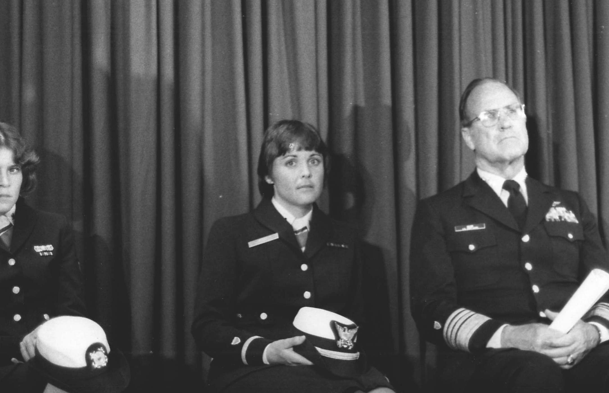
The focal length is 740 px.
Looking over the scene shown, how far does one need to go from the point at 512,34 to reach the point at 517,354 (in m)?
1.54

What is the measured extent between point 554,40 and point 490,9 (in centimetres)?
31

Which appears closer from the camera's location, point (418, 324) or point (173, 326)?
point (418, 324)

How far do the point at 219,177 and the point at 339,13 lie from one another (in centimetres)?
84

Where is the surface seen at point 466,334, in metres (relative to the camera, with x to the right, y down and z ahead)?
(0.49, 0.42, 2.25)

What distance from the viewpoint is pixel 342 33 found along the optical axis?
3049mm

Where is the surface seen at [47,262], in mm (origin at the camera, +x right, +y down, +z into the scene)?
(-855, 220, 2451)

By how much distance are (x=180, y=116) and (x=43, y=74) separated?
551 millimetres

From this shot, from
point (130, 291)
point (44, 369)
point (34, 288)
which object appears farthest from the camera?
point (130, 291)

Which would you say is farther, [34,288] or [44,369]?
[34,288]

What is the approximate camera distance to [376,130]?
3.05m

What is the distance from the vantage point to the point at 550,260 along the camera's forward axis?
2493mm

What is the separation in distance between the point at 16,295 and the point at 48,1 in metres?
1.20

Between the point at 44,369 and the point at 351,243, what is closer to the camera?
the point at 44,369

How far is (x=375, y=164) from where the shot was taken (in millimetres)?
3034

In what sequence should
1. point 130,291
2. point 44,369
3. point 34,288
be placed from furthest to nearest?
point 130,291, point 34,288, point 44,369

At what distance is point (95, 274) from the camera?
290cm

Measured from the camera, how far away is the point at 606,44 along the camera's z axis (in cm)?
317

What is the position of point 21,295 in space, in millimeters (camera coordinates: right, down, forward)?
(-913, 321, 2381)

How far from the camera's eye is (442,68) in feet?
10.2

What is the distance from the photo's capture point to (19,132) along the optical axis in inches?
111

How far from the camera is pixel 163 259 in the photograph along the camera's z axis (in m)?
2.90

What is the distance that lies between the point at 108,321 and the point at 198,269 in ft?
1.31
